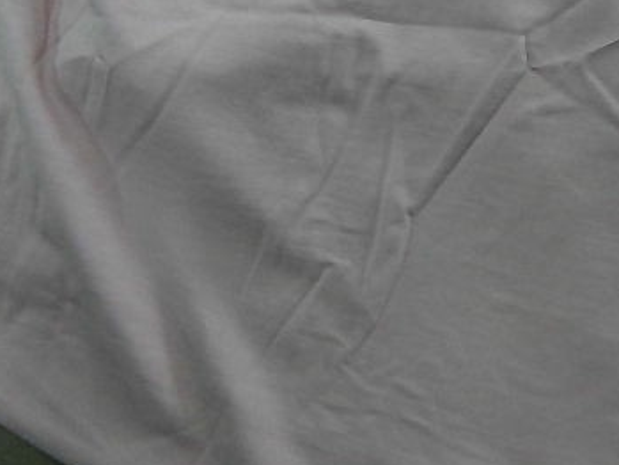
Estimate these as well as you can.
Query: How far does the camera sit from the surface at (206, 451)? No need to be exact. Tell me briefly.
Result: The surface at (206, 451) sits 33 centimetres from the camera.
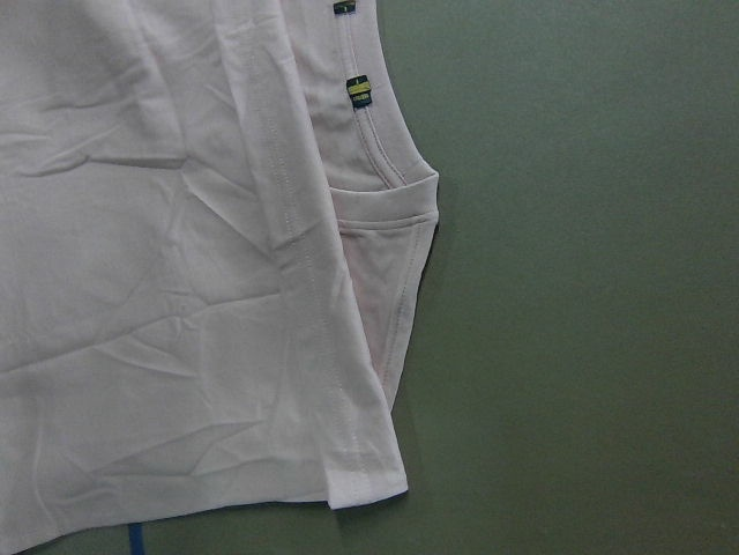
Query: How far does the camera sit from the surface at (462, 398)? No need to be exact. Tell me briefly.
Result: The surface at (462, 398) sits 26 centimetres from the camera.
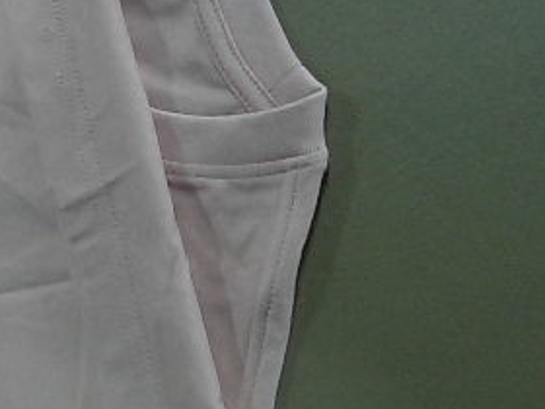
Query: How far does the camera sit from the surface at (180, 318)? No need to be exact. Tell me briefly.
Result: The surface at (180, 318) sits 29 centimetres from the camera.
